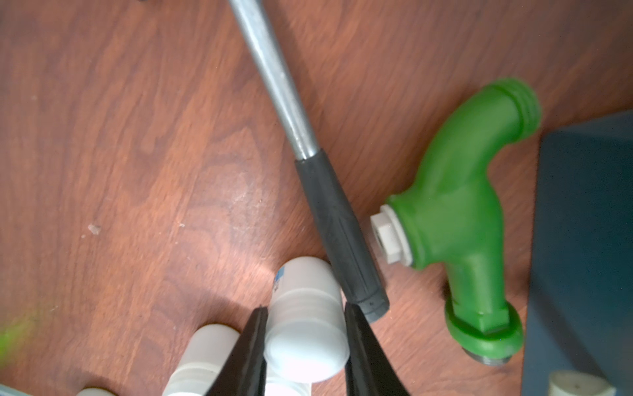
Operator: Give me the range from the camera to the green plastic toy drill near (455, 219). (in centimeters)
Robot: The camera is 7.9 cm from the green plastic toy drill near (455, 219).
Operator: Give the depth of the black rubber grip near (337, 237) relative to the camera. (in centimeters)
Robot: The camera is 9.1 cm from the black rubber grip near (337, 237).
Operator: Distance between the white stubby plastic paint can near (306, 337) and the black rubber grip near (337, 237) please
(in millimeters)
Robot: Straight line: 36 mm.
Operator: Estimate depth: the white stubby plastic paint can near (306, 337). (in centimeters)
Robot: Maybe 7.6 cm.
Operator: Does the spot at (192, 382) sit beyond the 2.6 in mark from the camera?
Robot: yes
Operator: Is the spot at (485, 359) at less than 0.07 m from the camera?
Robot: no
